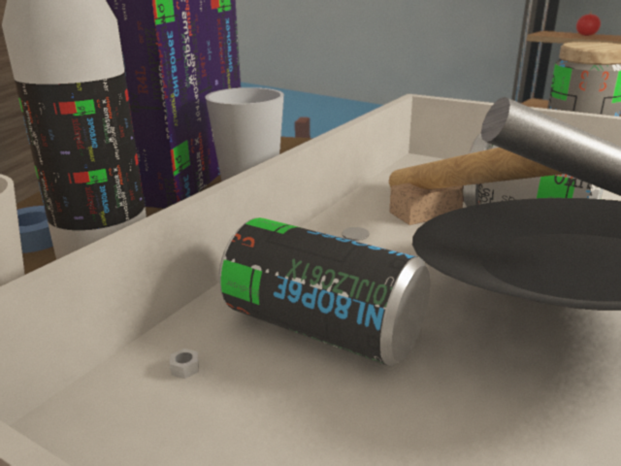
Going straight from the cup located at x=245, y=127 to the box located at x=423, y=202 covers eighteen centimetres.
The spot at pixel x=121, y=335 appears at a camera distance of thirty-five centimetres.
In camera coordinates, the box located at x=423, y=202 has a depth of fifty-one centimetres.
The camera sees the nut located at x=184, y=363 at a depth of thirty-three centimetres.
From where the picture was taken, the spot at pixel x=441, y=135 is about sixty-eight centimetres away.
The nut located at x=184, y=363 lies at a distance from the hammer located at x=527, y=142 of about twenty-three centimetres.
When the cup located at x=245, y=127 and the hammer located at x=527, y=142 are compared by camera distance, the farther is the cup.
